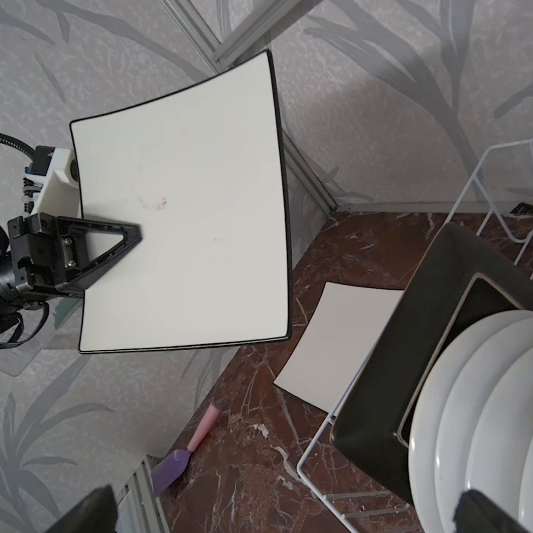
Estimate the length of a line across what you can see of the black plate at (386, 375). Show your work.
Actual size ≈ 19.9 cm
Opposite edges: (352, 463), (509, 259)
Apparent size = √((509 - 352)² + (463 - 259)²) = 257 px
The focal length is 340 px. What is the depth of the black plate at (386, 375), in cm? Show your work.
Depth = focal length · actual size / apparent size = 340 · 19.9 / 257 = 26.3 cm
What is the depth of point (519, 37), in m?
0.374
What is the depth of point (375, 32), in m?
0.468
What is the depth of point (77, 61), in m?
0.595
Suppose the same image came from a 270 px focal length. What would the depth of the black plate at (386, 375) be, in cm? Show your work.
Depth = focal length · actual size / apparent size = 270 · 19.9 / 257 = 20.9 cm
